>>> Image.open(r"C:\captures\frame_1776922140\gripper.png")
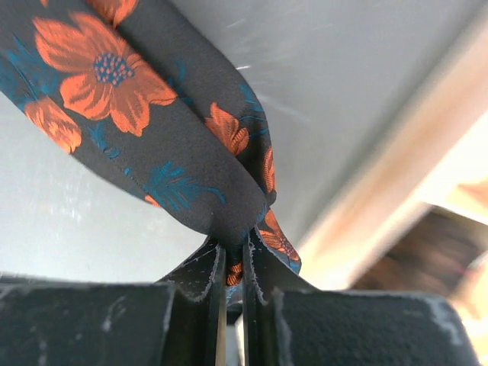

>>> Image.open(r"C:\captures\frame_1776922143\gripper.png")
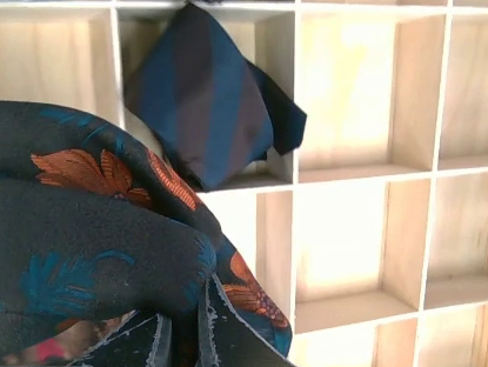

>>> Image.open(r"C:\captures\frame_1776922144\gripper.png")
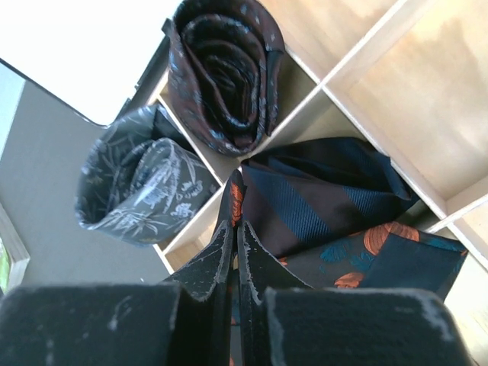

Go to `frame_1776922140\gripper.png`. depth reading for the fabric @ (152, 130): 13.4 cm
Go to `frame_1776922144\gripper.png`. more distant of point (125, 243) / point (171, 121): point (125, 243)
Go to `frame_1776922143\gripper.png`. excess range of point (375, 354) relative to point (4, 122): 27.2 cm
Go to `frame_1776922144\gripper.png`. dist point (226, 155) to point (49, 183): 41.7 cm
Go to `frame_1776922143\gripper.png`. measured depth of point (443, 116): 39.4 cm
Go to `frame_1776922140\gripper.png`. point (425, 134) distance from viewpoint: 17.7 cm
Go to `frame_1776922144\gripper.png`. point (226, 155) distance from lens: 24.0 cm
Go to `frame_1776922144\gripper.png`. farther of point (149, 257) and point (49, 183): point (49, 183)
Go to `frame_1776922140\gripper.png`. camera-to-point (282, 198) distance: 22.2 cm
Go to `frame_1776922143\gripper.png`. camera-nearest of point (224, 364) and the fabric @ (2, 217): point (224, 364)
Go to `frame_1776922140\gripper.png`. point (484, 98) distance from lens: 15.2 cm
